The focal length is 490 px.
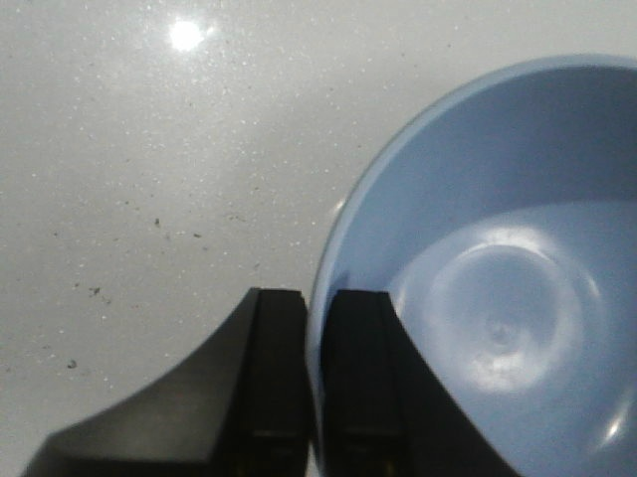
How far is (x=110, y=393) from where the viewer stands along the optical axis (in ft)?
0.493

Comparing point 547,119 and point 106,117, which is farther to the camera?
point 106,117

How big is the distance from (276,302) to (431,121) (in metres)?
0.054

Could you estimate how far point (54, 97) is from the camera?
160mm

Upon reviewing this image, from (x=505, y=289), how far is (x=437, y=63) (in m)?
0.081

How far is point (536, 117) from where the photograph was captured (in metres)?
0.126

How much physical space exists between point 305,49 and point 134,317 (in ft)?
0.344

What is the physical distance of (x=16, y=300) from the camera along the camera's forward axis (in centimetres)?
15.1

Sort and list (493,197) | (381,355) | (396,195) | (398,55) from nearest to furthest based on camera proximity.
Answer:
1. (381,355)
2. (396,195)
3. (493,197)
4. (398,55)

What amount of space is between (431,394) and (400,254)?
0.070 m

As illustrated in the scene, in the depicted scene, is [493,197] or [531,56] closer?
[493,197]

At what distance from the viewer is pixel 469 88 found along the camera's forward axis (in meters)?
0.110

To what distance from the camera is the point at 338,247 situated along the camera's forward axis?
11.0cm

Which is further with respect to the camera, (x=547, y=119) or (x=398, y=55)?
(x=398, y=55)

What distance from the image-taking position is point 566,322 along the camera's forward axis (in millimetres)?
159

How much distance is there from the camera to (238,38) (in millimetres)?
168

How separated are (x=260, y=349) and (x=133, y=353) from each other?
7.8 cm

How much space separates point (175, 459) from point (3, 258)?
0.124 meters

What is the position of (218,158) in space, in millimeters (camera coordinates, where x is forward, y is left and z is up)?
(162, 33, 19)

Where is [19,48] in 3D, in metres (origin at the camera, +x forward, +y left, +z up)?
(0.161, 0.098, 0.055)

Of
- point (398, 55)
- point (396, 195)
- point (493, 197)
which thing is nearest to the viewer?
point (396, 195)

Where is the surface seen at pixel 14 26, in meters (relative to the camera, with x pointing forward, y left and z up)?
(0.162, 0.100, 0.063)

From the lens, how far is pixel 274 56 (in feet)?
0.551
